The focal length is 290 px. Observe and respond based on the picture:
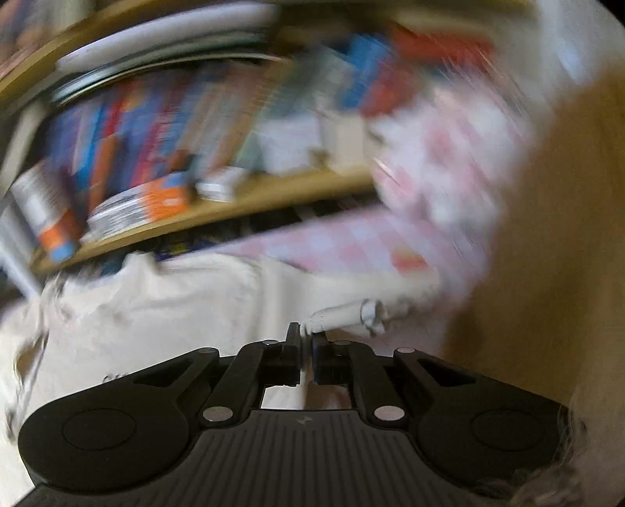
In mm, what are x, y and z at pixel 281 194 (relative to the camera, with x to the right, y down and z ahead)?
(-29, -77, 344)

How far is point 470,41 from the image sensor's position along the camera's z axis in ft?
1.00

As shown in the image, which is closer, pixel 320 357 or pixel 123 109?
pixel 320 357

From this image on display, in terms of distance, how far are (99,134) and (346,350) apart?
43.1 cm

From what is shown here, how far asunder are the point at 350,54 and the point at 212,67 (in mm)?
185

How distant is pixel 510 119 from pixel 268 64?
0.994 feet

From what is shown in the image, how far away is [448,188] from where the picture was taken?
291mm

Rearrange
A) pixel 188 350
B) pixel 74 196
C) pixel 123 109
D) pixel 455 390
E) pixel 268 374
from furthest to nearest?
1. pixel 74 196
2. pixel 123 109
3. pixel 188 350
4. pixel 268 374
5. pixel 455 390

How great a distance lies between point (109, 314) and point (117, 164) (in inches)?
8.89

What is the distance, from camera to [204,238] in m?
0.34

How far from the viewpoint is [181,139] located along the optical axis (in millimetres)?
355

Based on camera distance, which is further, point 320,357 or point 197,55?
point 197,55

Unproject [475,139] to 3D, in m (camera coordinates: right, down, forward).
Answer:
(0.183, -0.129, 0.254)

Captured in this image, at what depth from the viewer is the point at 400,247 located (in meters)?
0.29

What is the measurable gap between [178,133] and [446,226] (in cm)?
36.4

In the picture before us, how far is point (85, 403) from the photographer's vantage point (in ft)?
0.15

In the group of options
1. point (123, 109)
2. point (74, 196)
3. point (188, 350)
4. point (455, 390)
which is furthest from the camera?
point (74, 196)

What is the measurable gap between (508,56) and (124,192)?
24.92 inches

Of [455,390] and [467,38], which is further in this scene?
[467,38]

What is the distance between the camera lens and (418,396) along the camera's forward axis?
6.3 centimetres

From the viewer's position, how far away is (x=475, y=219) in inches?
11.51

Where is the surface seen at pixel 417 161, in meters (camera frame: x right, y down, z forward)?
(0.125, -0.109, 0.293)

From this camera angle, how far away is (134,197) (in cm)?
33.4
